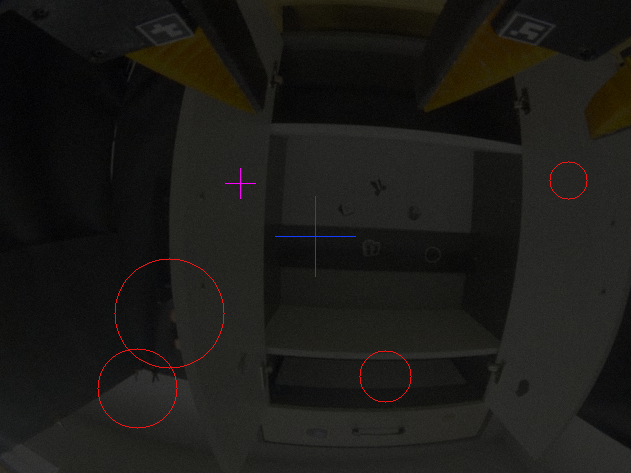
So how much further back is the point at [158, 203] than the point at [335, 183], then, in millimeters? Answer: about 336 mm
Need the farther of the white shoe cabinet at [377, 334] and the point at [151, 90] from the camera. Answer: the point at [151, 90]
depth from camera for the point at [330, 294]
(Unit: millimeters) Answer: about 796 mm
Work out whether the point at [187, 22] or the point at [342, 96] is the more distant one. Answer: the point at [342, 96]
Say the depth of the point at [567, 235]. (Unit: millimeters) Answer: about 339 mm
